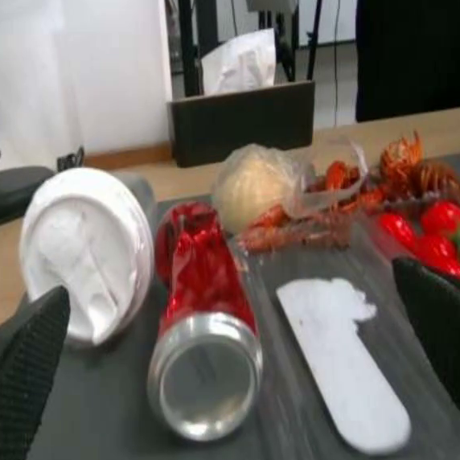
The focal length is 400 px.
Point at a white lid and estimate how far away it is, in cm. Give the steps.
Location: (82, 232)
Edges: (22, 235), (138, 270)
Span in the image = sqrt((138 - 22)^2 + (270 - 235)^2) = 121 px
True span: about 7.5 cm
Distance from the camera = focal length * true span / span in the image = 400 * 7.5 / 121 = 24.8 cm
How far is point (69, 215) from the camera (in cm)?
24.4
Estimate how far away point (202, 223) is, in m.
0.26
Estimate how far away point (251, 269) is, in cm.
32.3
